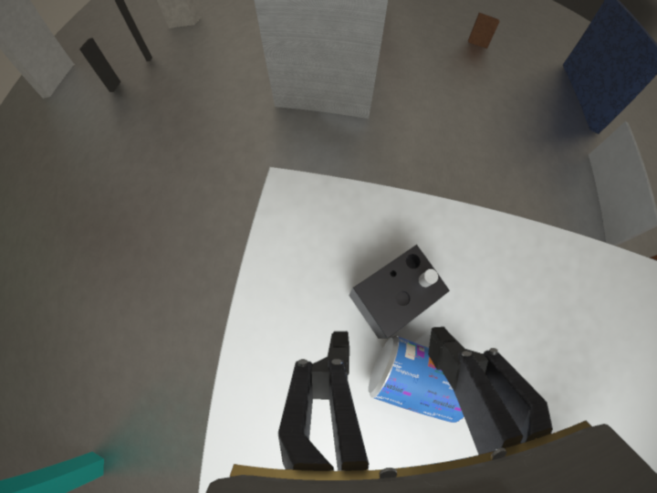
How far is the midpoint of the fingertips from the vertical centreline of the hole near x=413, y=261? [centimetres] approx. 10.3 cm
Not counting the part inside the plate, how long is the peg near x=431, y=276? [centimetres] approx. 2.1 cm
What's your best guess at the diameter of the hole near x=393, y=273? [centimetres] approx. 0.7 cm
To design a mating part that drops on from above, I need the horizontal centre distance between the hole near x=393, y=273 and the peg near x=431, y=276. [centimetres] approx. 3.7 cm
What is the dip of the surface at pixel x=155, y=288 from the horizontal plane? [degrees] approx. 0 degrees
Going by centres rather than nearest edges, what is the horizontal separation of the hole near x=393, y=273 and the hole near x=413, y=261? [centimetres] approx. 2.7 cm
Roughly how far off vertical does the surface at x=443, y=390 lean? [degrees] approx. 86 degrees
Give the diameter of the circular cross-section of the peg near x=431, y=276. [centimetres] approx. 1.5 cm
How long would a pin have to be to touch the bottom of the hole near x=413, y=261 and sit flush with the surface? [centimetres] approx. 1.9 cm
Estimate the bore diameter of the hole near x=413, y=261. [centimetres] approx. 1.7 cm
